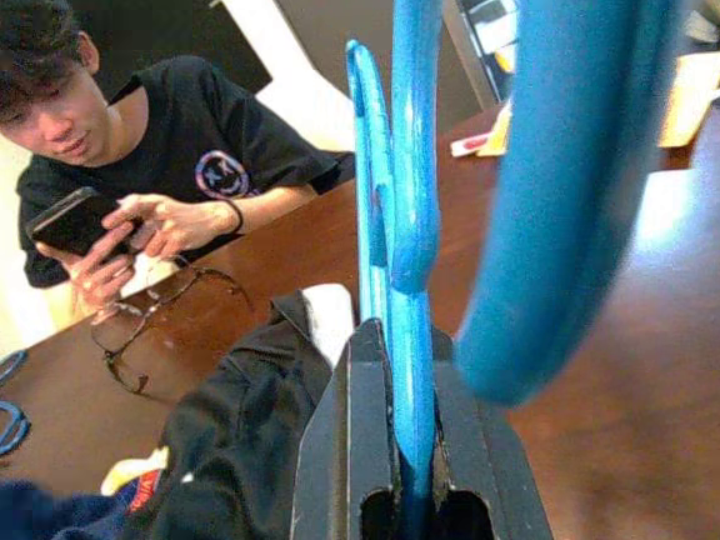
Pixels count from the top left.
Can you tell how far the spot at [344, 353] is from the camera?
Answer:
I'd say 87 mm.
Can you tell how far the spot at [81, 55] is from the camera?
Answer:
I'd say 646 mm.
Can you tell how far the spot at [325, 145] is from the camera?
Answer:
I'd say 963 mm.
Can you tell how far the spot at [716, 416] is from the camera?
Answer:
I'd say 185 mm.
